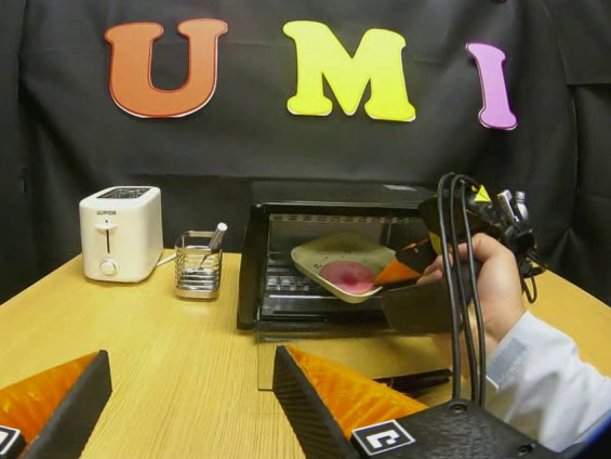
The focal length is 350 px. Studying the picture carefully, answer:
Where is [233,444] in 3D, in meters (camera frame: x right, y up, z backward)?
(-0.044, -0.213, -0.243)

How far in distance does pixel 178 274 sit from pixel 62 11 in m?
0.815

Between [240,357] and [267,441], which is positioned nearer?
[267,441]

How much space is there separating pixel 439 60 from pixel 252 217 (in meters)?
0.785

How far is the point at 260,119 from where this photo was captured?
0.770 metres

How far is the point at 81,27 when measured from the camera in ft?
1.931

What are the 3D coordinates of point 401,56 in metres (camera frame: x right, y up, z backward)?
(0.293, 0.496, -0.795)

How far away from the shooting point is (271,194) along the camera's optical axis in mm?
447

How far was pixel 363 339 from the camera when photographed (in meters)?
0.447

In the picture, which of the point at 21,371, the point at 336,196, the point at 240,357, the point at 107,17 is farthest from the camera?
the point at 107,17

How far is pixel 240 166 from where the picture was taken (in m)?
0.778

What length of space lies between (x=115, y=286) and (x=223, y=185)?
381 mm

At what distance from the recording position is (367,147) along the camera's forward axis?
0.826 meters

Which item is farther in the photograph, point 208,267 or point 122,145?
point 122,145

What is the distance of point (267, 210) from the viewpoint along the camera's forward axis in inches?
15.35

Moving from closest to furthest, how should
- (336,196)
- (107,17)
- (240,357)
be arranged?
(240,357)
(336,196)
(107,17)

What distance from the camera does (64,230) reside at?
2.377 ft

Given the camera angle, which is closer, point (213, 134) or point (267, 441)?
point (267, 441)

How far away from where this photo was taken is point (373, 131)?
2.691ft

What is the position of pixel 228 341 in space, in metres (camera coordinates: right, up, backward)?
(-0.089, -0.161, -0.408)

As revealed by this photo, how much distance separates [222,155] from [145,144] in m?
0.185

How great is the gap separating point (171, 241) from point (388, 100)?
26.80 inches

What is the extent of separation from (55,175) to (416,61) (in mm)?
1009
